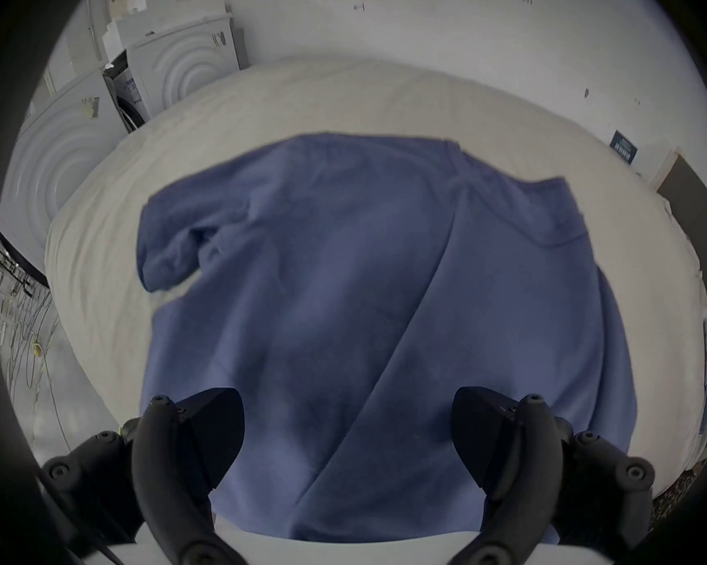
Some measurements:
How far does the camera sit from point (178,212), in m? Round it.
Around 0.16 m.

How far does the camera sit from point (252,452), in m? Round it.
Around 0.11 m.

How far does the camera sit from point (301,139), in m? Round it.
Around 0.21 m.

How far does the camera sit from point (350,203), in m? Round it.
Around 0.20 m.

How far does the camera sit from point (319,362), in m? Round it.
Around 0.14 m.

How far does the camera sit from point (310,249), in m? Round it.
Around 0.18 m.

